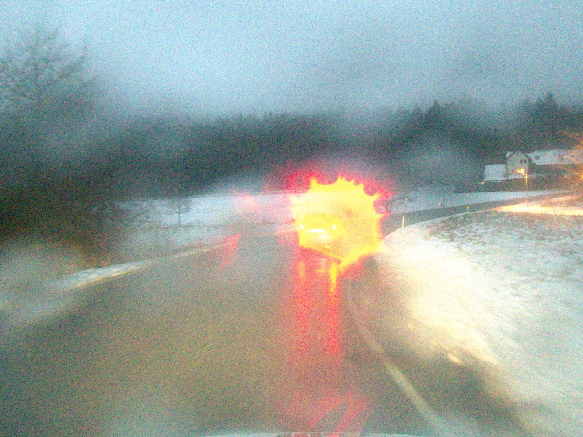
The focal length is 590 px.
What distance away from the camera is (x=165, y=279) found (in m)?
13.8

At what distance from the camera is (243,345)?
6.87 m

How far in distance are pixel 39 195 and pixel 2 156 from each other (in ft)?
12.4

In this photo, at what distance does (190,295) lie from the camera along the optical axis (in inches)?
424

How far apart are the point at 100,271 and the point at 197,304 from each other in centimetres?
676

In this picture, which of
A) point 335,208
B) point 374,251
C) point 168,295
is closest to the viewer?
point 168,295

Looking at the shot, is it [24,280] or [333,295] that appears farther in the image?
[24,280]

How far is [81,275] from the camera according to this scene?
14.8m

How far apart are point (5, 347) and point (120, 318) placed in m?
2.11

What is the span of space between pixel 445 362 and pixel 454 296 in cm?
530

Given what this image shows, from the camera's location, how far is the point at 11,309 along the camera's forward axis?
9364mm

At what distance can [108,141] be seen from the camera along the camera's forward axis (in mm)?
22218

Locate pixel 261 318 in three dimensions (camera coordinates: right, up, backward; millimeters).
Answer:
(-449, -1431, -8880)

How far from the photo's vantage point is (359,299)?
1110 cm

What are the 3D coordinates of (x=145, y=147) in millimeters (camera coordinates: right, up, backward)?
(-5614, 2620, -22684)

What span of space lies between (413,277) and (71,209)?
1129 centimetres

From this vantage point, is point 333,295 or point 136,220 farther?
point 136,220

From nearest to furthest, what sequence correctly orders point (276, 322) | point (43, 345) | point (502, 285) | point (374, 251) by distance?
1. point (43, 345)
2. point (276, 322)
3. point (502, 285)
4. point (374, 251)

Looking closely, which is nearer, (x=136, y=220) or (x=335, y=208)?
(x=335, y=208)

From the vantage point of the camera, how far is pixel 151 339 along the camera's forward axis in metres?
7.19

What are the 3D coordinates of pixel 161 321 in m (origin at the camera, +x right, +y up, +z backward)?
(-1.82, -1.38, -8.28)

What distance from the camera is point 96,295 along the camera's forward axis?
10.8 meters

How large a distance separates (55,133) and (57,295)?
11485mm
